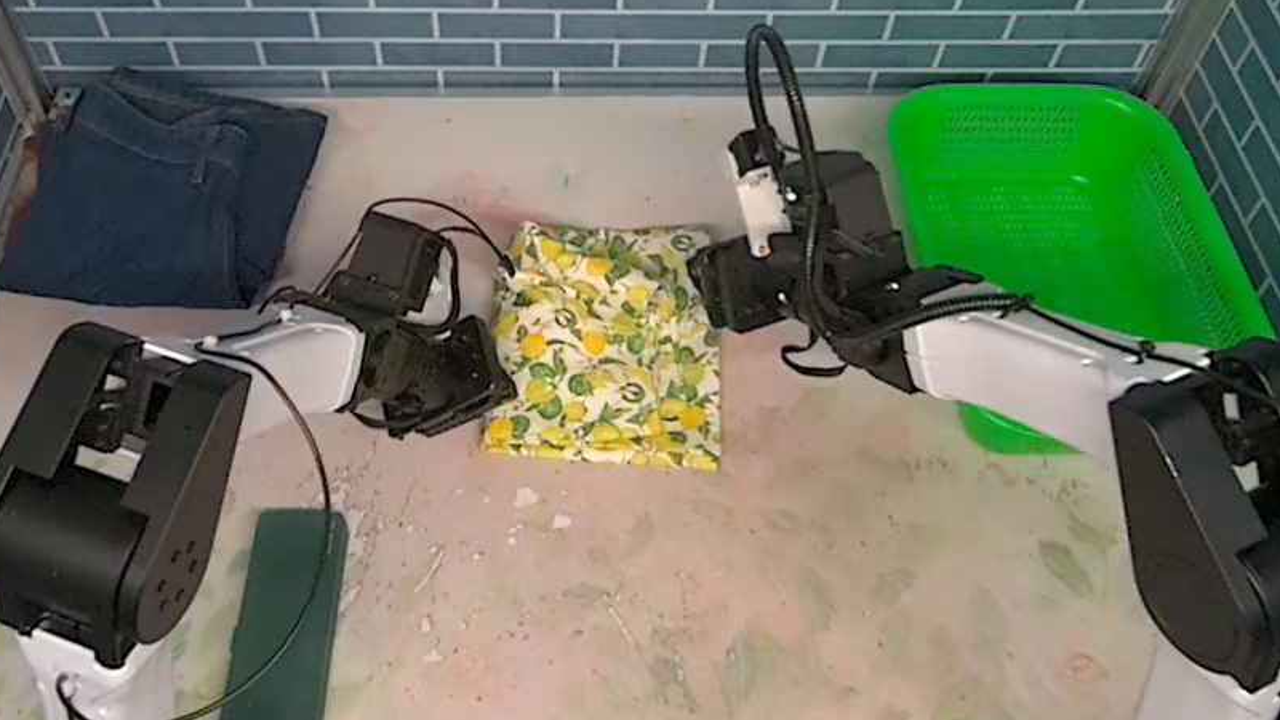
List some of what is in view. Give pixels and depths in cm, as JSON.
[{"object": "red plaid skirt", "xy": [36, 148], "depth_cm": 112.3}, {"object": "dark blue denim skirt", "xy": [149, 188], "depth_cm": 107.6}]
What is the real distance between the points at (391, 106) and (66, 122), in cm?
32.0
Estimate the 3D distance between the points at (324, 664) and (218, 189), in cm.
42.1
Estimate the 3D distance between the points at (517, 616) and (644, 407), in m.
0.20
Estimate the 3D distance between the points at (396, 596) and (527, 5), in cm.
58.4
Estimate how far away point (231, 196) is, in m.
1.06
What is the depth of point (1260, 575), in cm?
50.3
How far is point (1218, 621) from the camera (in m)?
0.51
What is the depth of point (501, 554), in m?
0.92
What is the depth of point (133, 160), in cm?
109.2
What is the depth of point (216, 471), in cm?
55.0
